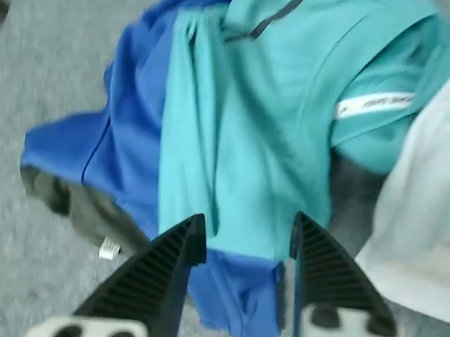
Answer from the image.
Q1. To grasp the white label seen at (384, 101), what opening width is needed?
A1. Something like 11 mm.

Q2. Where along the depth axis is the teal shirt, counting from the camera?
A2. The camera is 168 mm from the teal shirt.

